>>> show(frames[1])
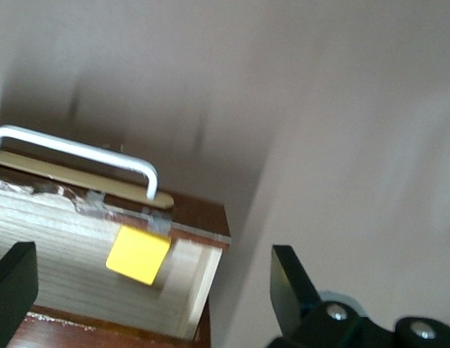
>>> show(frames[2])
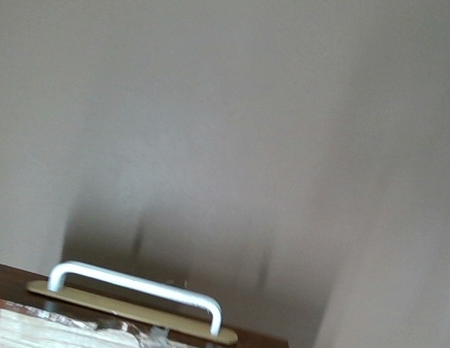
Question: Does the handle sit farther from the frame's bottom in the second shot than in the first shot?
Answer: no

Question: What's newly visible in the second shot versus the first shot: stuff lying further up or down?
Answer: up

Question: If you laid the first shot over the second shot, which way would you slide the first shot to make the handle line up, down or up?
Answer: down

